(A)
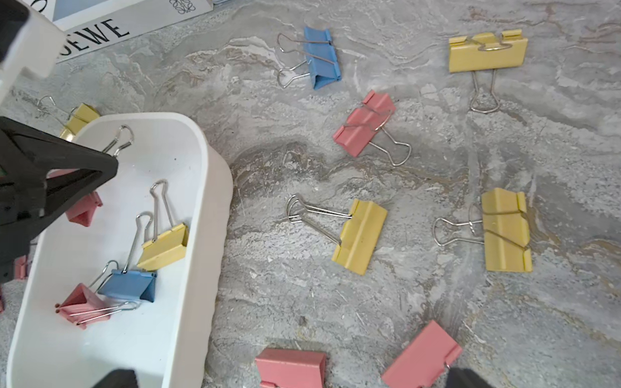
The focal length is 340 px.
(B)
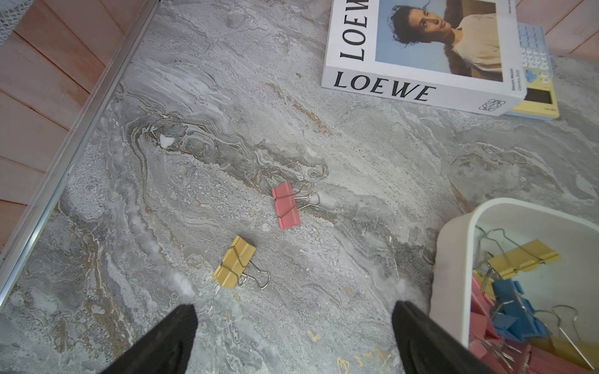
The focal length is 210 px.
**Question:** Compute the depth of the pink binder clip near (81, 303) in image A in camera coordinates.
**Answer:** Approx. 28.8 centimeters.

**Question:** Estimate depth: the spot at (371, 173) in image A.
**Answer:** Approx. 28.3 centimeters.

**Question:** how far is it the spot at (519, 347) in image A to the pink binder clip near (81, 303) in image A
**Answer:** Approx. 34.5 centimeters.

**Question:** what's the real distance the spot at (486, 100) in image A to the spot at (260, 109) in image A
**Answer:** Approx. 19.6 centimeters.

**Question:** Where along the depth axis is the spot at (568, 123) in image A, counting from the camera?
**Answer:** Approx. 25.0 centimeters.

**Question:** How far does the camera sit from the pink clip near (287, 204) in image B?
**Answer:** Approx. 25.5 centimeters.

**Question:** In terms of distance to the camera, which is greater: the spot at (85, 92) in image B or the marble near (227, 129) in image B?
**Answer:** The spot at (85, 92) in image B.

